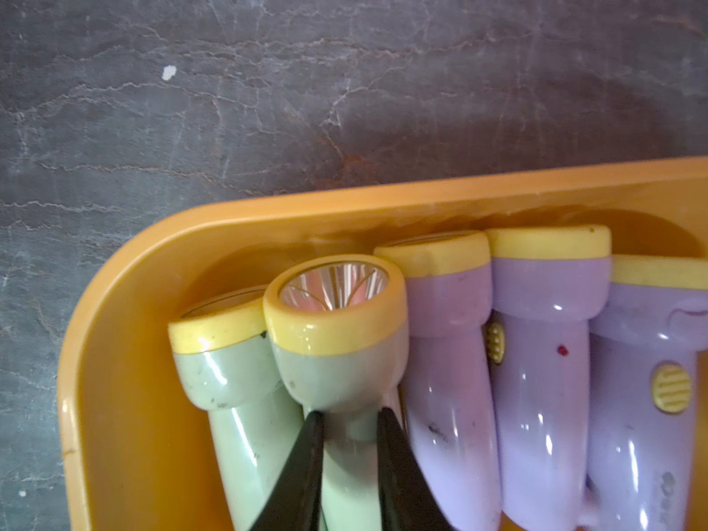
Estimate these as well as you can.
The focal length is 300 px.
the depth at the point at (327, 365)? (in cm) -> 8.0 centimeters.
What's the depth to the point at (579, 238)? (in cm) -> 10.9 centimeters.
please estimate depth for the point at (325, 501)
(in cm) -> 10.1 centimeters.
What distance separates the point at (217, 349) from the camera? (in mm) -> 99 millimeters.
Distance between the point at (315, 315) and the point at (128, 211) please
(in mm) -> 119 millimeters.
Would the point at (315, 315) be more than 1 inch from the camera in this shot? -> Yes.
